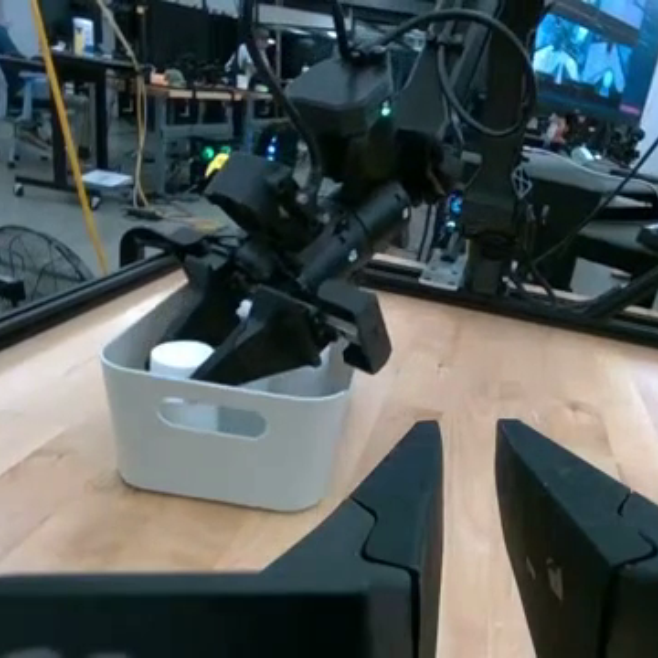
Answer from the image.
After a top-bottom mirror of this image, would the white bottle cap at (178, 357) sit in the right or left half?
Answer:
left
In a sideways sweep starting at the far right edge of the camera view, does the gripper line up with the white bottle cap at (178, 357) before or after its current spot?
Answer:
after
